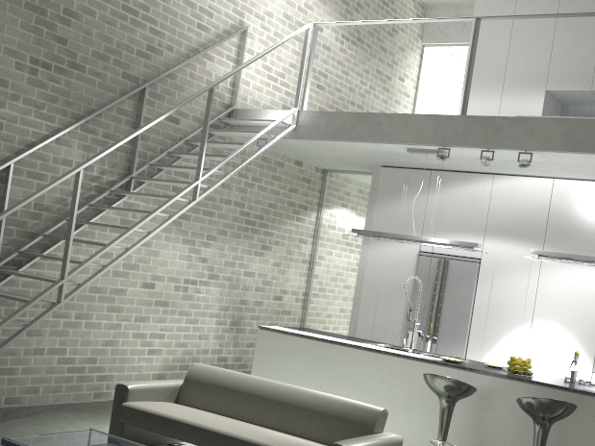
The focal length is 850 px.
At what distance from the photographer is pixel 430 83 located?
13474mm

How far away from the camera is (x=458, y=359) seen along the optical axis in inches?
306

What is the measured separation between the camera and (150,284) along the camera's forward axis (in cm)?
891

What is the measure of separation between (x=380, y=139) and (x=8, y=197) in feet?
11.9

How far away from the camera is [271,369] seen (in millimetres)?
8540

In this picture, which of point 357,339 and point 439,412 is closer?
point 439,412

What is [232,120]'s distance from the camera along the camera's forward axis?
30.9 ft

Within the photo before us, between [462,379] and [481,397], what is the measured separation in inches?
8.9

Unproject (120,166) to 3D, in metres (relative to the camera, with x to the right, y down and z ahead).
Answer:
(-1.74, -0.55, 8.41)

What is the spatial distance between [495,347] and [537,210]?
1560 mm

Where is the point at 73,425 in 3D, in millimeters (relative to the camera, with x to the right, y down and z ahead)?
(-1917, 1731, 7199)

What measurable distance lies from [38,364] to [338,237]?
4700 millimetres

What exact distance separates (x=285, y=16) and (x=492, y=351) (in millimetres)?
4665

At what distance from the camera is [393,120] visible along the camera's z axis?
861cm

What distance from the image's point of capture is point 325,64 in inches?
445

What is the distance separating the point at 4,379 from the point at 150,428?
197 centimetres

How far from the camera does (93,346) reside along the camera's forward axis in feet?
27.3

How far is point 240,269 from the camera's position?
1019cm

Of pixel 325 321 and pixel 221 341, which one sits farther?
pixel 325 321

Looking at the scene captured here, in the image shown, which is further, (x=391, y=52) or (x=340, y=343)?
(x=391, y=52)

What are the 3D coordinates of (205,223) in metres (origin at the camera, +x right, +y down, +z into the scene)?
(-1.03, 0.01, 9.56)

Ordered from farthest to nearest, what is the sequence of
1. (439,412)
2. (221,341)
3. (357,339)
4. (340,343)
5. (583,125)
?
(221,341) → (357,339) → (340,343) → (583,125) → (439,412)

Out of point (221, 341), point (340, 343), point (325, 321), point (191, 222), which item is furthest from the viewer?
point (325, 321)
